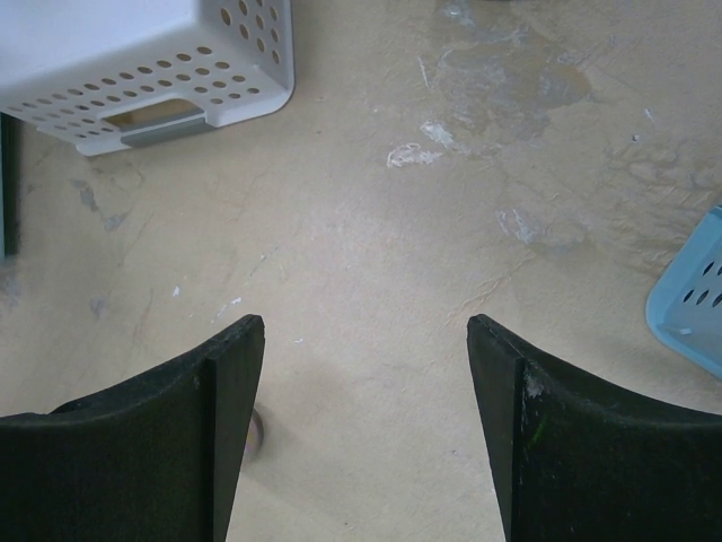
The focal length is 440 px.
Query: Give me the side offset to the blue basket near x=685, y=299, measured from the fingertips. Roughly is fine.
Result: 15 cm to the right
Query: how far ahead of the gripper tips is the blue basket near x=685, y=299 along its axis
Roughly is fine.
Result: 4 cm
